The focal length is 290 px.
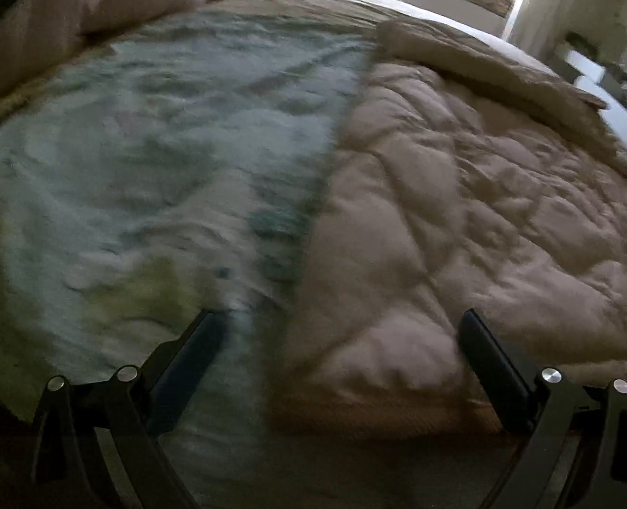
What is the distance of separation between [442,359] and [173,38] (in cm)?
54.5

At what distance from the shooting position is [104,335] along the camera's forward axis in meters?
0.100

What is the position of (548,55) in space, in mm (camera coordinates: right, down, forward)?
(2126, -1797, 1550)

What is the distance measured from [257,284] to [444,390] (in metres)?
0.086

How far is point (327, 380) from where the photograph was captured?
0.298 ft

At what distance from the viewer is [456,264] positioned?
0.380 ft

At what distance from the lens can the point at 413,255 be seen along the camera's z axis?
116mm

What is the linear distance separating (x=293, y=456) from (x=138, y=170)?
178mm

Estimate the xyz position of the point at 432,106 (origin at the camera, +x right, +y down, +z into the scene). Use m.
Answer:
(0.082, -0.103, 0.175)

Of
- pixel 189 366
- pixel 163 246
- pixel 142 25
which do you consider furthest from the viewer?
pixel 142 25

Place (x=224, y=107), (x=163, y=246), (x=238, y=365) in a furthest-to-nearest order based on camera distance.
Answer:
(x=224, y=107)
(x=163, y=246)
(x=238, y=365)

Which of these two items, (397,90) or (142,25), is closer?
(397,90)

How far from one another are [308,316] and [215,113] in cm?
18.2

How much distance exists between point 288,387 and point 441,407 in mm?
54

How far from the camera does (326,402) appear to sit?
9.0cm

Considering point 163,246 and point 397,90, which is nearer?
point 163,246

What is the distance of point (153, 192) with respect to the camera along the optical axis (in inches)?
5.91

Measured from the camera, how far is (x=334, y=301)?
10.7cm

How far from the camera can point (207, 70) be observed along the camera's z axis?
0.267 m

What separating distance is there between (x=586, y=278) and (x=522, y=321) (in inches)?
2.67

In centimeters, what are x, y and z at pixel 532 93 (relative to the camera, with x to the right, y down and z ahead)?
(27.4, -20.1, 25.2)

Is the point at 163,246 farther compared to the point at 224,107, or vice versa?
the point at 224,107

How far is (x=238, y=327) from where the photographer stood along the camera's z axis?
11.4cm
